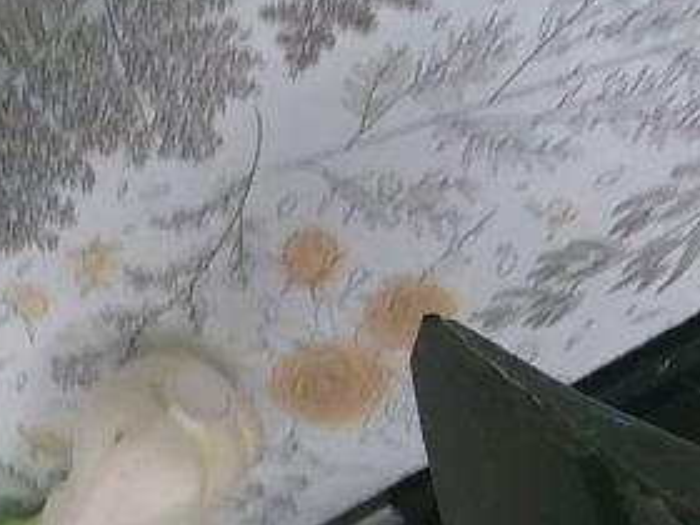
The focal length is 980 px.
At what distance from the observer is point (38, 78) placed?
0.260m

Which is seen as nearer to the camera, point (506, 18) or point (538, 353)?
point (506, 18)

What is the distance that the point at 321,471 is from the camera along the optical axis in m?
0.370

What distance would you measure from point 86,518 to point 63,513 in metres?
0.015

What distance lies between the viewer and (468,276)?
0.315 m

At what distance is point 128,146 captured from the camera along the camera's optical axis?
276mm

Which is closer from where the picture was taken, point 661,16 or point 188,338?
point 661,16

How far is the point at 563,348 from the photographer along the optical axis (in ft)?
1.103

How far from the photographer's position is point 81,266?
302mm

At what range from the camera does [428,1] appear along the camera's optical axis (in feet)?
0.837

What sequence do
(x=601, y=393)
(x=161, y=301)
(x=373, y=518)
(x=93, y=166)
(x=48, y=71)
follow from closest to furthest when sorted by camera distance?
(x=48, y=71) < (x=93, y=166) < (x=161, y=301) < (x=601, y=393) < (x=373, y=518)

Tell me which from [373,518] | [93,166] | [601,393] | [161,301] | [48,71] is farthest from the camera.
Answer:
[373,518]

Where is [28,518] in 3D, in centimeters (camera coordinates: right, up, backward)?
(-11.9, -9.6, -35.5)

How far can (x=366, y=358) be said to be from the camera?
0.334 meters

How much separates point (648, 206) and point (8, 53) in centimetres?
18.8

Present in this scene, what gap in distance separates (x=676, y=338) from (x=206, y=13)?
0.617ft

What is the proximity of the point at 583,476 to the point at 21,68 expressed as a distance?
21.1 cm

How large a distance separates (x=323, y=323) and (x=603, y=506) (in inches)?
9.30

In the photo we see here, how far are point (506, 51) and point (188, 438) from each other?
140 millimetres

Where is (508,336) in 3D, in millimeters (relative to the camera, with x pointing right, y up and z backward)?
(50, -23, -331)

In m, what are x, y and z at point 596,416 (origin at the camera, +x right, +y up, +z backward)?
(0.025, -0.016, -0.109)

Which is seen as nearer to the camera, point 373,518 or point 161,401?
point 161,401

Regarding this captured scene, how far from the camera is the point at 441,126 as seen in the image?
27.9 centimetres
